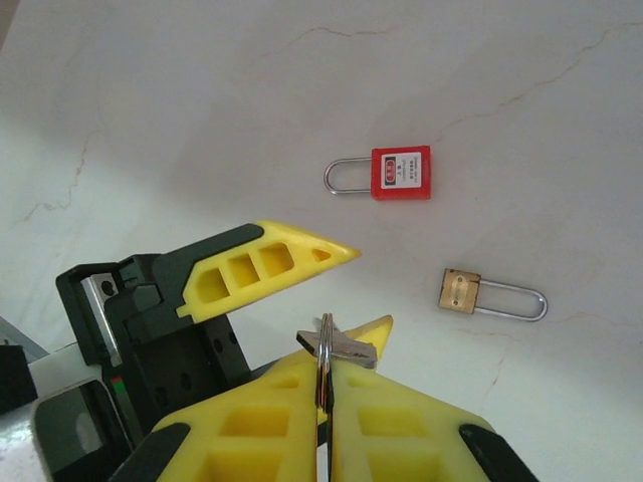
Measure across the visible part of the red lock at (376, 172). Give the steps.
Physical span: about 4.0 cm
Edges: (376, 149), (378, 199)
Apparent span = sqrt((378 - 376)^2 + (199 - 149)^2) = 50 px
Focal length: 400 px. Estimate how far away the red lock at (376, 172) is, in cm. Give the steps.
Distance from the camera = focal length * physical span / apparent span = 400 * 4.0 / 50 = 32.0 cm
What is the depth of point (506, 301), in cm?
28.9
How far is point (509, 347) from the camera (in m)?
0.286
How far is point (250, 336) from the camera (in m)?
0.352
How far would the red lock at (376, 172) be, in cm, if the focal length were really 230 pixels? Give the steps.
Distance from the camera = focal length * physical span / apparent span = 230 * 4.0 / 50 = 18.4 cm
